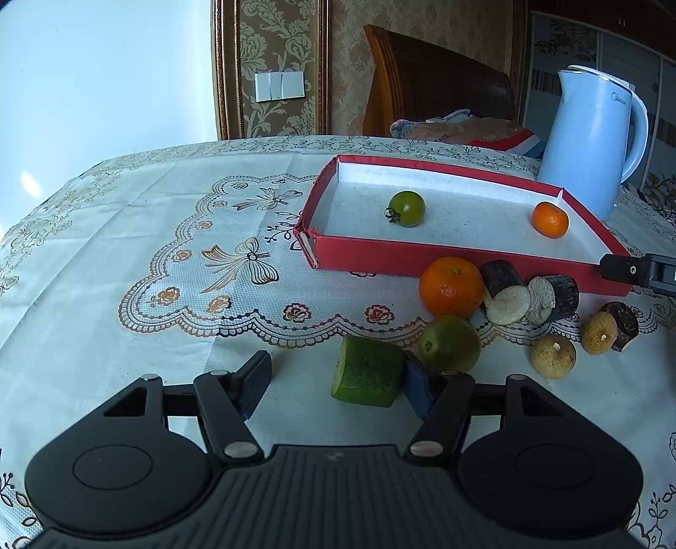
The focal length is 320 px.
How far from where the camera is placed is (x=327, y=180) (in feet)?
1.046

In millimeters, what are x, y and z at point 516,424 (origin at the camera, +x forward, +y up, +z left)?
(62, -35, -45)

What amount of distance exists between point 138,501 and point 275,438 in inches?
3.97

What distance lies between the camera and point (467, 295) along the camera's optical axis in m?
0.182

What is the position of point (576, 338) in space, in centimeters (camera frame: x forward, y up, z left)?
(18.1, -4.2, -17.9)

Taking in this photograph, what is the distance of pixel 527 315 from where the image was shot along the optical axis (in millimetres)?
194

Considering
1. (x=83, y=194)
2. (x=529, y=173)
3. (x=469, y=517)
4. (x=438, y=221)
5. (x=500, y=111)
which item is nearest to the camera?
(x=469, y=517)

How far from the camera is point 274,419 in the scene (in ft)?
0.466

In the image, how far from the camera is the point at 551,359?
14.7cm

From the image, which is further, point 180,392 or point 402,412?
point 402,412

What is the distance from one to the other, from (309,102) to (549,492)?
109.2 centimetres

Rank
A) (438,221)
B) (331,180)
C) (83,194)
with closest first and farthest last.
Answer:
(438,221), (331,180), (83,194)

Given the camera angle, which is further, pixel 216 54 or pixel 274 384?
pixel 216 54

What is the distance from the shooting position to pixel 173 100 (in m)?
0.672

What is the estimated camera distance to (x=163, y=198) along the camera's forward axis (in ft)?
1.149

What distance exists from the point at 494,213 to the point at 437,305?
0.671 feet

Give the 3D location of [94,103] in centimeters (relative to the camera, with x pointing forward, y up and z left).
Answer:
(53.7, 45.6, 61.4)

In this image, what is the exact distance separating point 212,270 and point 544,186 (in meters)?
0.410

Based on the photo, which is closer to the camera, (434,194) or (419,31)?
(434,194)

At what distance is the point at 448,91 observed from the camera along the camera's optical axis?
1327 millimetres

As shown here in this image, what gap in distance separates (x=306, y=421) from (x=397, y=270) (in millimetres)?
125

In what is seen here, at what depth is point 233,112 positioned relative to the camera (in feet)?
2.505

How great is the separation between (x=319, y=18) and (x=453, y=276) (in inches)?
40.94
